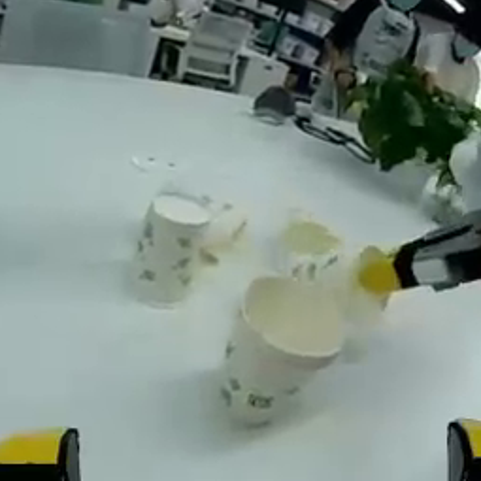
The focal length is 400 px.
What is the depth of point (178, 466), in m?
0.232
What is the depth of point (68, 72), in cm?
88.8
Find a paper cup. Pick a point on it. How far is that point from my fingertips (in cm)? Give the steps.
Where the fingertips would meet: pixel (253, 399), depth ≈ 12.4 cm
Paper cup: pixel (178, 221), depth ≈ 31.7 cm
Forward = object depth − fingertip depth = 31.7 − 12.4 = 19.3 cm
Right of the fingertips ≈ -6.4 cm
Down from the fingertips ≈ -7.0 cm
Total distance = √(forward² + right² + down²) = √(19.3² + (-6.4)² + (-7.0)²) = 21.5 cm
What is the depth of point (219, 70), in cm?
291.5
